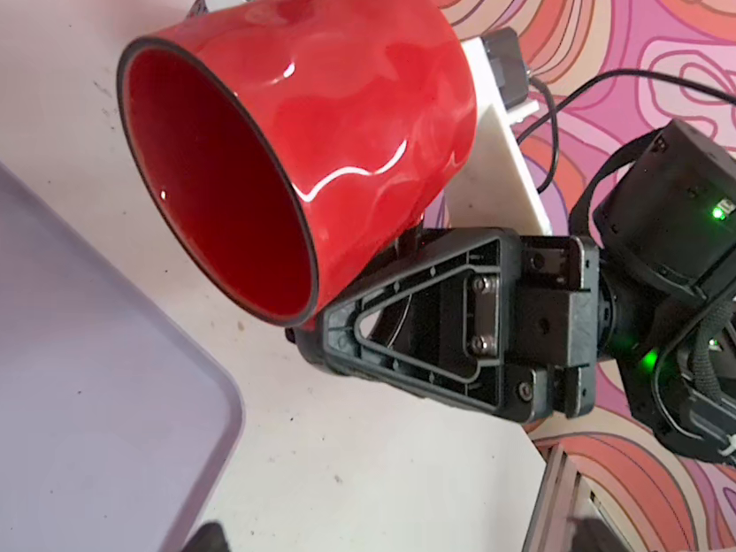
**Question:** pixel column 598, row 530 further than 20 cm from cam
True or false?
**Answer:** False

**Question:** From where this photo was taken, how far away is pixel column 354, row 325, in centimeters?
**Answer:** It's 20.2 cm away.

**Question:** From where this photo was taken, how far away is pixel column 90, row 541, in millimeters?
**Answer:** It's roughly 329 mm from the lens.

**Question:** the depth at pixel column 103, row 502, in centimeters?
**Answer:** 34.3 cm or so.

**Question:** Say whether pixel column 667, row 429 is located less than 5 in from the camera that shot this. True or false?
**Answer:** False

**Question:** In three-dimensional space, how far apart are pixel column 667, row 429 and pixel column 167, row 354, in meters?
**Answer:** Approximately 0.313 m.

